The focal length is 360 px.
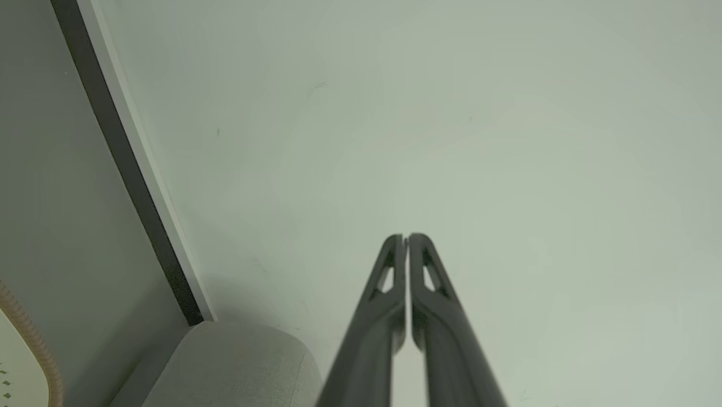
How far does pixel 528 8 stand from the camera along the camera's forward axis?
0.482 metres

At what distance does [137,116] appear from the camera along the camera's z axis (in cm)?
62.4

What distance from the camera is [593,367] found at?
0.846 m

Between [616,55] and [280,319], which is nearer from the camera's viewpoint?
[616,55]

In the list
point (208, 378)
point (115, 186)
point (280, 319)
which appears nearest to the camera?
point (208, 378)

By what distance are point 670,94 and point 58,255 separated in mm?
970

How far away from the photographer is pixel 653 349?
79.4cm

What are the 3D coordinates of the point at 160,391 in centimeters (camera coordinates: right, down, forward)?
(-32.0, 30.2, 58.4)

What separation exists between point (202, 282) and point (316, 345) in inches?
11.97

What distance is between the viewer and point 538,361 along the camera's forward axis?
853 millimetres

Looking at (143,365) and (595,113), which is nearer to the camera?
(595,113)

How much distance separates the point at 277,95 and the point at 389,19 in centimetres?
20.7

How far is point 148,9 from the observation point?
540 mm

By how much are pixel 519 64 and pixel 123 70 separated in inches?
24.04

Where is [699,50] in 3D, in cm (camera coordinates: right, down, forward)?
(50.1, -23.0, 47.3)

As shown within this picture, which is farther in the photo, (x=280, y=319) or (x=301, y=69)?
(x=280, y=319)

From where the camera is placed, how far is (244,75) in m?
0.574

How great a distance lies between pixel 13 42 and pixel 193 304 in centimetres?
56.6

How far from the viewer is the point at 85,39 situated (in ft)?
1.849

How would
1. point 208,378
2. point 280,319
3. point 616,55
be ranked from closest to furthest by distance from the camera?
point 616,55 → point 208,378 → point 280,319

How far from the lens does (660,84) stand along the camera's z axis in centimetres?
50.4

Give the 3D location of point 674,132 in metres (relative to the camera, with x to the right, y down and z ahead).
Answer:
(0.518, -0.120, 0.536)

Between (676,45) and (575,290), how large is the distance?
494mm
